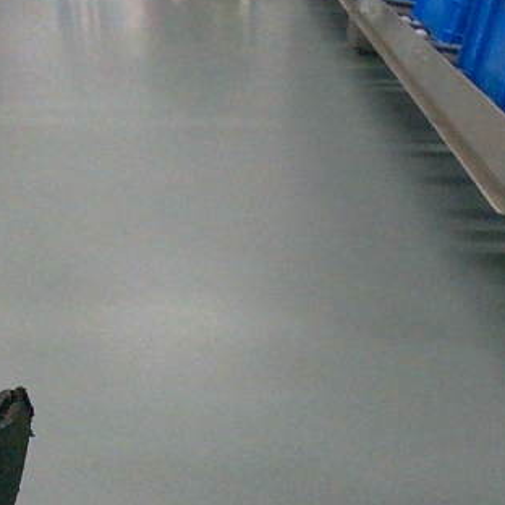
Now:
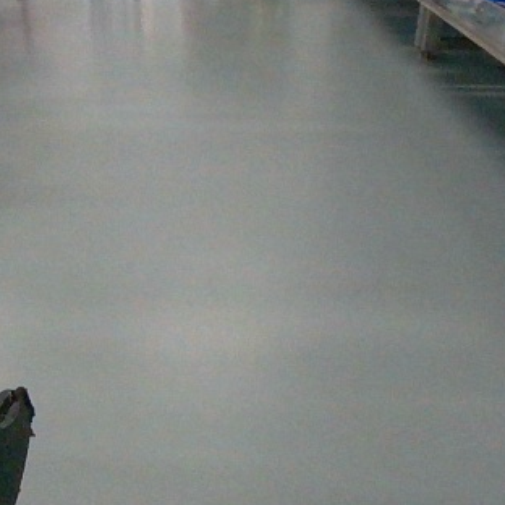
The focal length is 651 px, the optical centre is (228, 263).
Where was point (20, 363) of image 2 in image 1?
out of view
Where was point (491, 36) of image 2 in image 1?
[377, 32]
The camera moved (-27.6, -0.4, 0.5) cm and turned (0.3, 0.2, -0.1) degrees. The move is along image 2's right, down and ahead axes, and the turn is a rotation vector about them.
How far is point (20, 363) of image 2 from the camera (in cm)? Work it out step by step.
Match in image 1: out of view, so can't triangulate
Depth ≈ 99.3 cm
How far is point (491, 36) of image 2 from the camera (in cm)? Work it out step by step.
Match in image 1: (377, 32)
Lens distortion: small
Without the rotation = (377, 32) rotated by (-0.3, -0.2, 0.1) degrees = (375, 36)
Parallax in x = 375 - 491 = -116 px
Pixels from centre = 375 - 228 = 147 px
Depth = (focal length × move right - pixels from centre × move ahead) / parallax = (651 × (-27.6) - 147 × 0.5) / (-116) = (-17967.6 - 73.5) / (-116) = -18041.1 / (-116) = 155.5 cm
